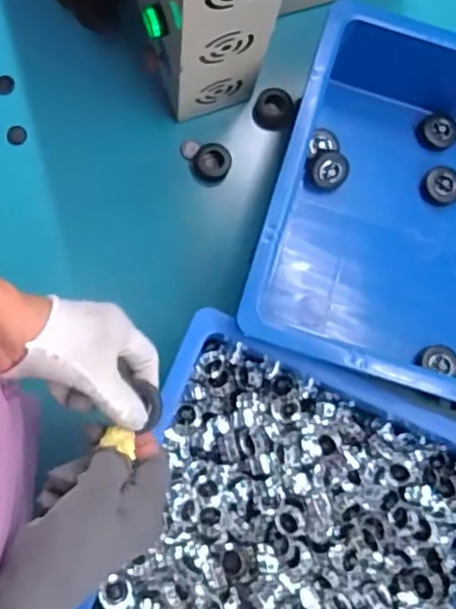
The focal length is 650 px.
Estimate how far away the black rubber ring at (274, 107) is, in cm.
69.4
